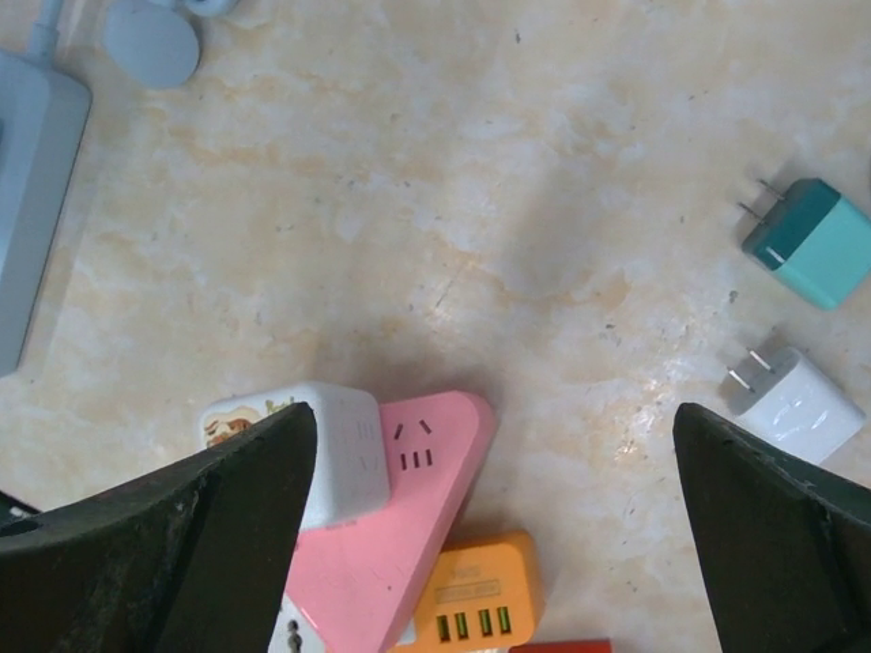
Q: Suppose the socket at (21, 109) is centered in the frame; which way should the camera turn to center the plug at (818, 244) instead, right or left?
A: right
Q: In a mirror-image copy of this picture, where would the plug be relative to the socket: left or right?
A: left
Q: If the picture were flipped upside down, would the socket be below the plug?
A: yes
